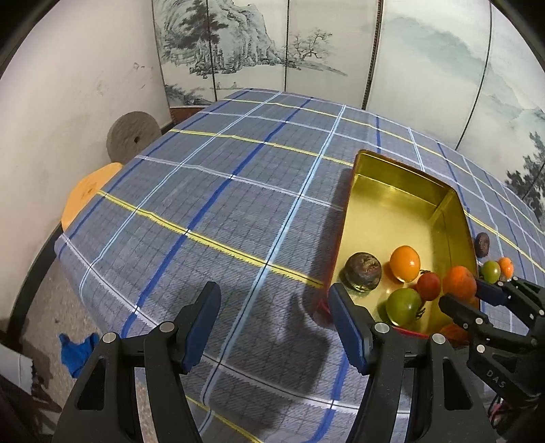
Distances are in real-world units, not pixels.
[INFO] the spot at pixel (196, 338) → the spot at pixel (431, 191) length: 35.0 centimetres.
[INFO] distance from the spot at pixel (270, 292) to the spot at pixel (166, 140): 38.1 centimetres.
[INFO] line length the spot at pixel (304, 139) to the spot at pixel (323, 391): 38.4 centimetres.
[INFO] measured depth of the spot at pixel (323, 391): 13.5 centimetres.
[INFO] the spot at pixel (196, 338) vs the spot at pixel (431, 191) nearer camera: The spot at pixel (196, 338).
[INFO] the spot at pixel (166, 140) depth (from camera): 37.4 centimetres.
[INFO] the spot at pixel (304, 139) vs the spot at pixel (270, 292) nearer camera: The spot at pixel (270, 292).
